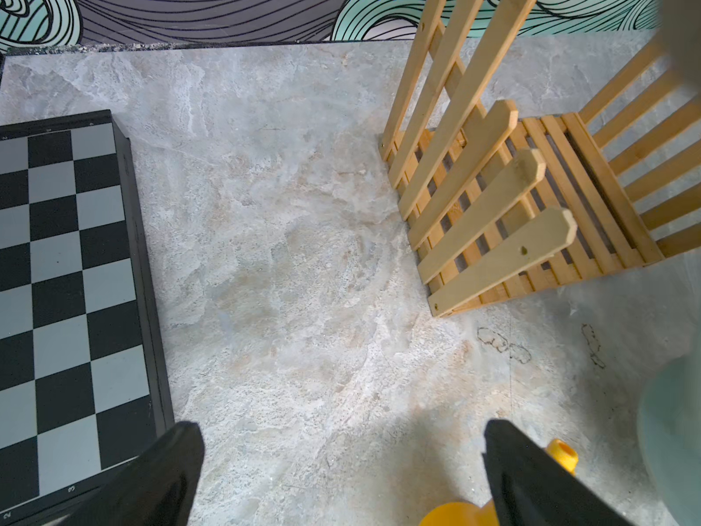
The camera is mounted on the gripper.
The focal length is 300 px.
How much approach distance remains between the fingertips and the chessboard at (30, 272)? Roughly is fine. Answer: ~15 centimetres
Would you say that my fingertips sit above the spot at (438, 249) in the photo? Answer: No
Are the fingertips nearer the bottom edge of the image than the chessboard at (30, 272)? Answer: Yes
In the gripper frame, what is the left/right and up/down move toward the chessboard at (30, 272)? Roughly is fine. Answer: Left: 25 centimetres; down: 2 centimetres
